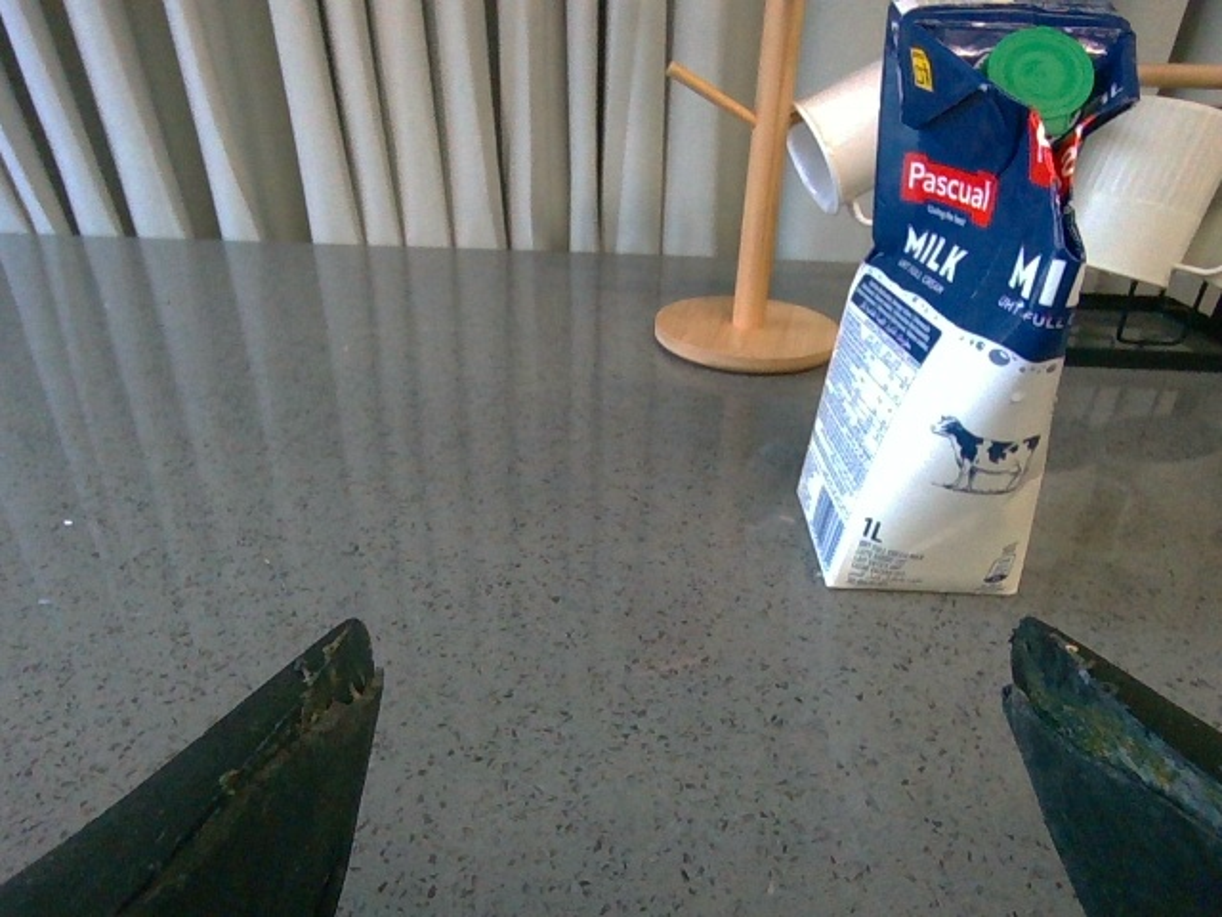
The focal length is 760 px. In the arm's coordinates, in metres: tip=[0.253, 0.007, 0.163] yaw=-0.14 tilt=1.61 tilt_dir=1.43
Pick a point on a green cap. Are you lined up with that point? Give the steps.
Green cap: pixel (1039, 71)
Spot straight below the gripper: below the picture
Offset right in the picture ≈ 0.112 m
Offset up in the picture ≈ 0.161 m
Picture right, in the arm's axes = (cos(yaw), sin(yaw)) = (cos(-0.14), sin(-0.14)) = (0.990, -0.140)
Picture up, in the arm's axes = (-sin(yaw), cos(yaw)) = (0.140, 0.990)
Move = offset right · picture right + offset up · picture up = 0.112 · (0.990, -0.140) + 0.161 · (0.140, 0.990) = (0.133, 0.144) m
Target = tip + move = (0.253, 0.007) + (0.133, 0.144) = (0.386, 0.151) m
Distance to move = √(0.133² + 0.144²) = 0.196 m
Lined up (within 0.02 m)? 0.196 ≥ 0.02, so no
